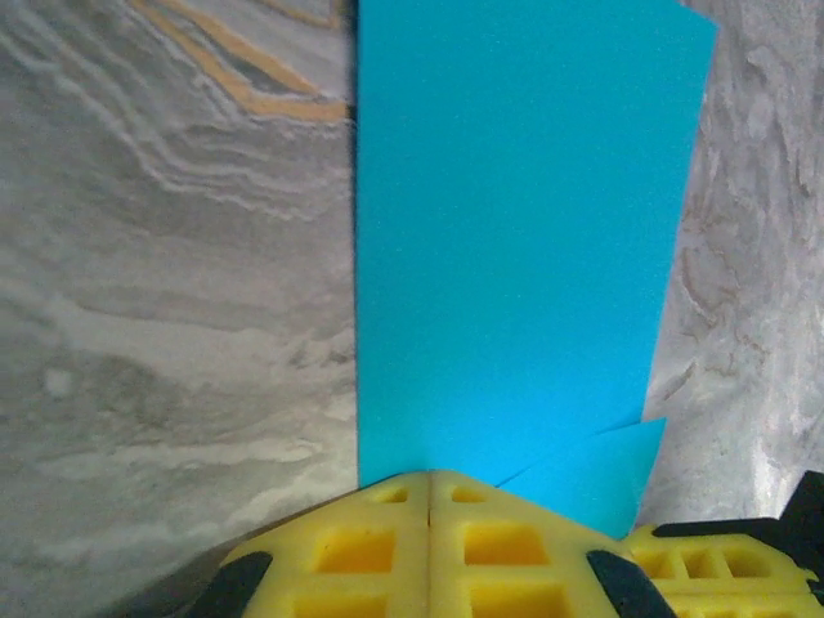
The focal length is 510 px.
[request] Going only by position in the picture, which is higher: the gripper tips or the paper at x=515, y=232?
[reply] the paper at x=515, y=232
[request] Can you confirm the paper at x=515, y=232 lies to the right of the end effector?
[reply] yep
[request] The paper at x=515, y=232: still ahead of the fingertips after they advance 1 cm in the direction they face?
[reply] yep
